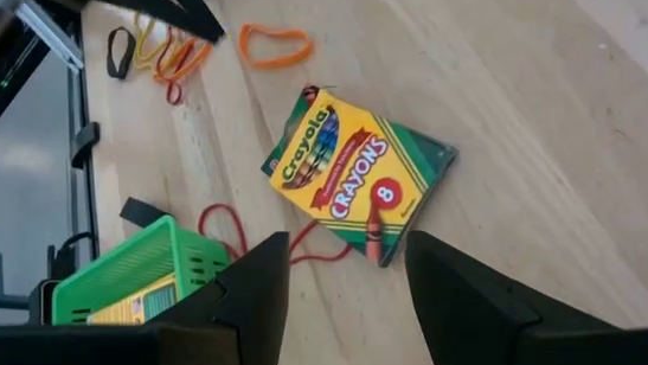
The point at column 514, row 45 is more remote from the camera than the point at column 275, row 289 by 116 millimeters.
The point at column 360, row 30 is more remote from the camera than the point at column 428, row 332 by 161 millimeters.
The point at column 286, row 161 is more remote from the camera than the point at column 555, row 14 by 59 millimeters.
The z-distance from the camera to the point at column 281, row 62 is 284 millimeters.
Measured in 3D, the distance from the point at column 428, row 332 to the point at column 555, row 14 is 177 millimeters.
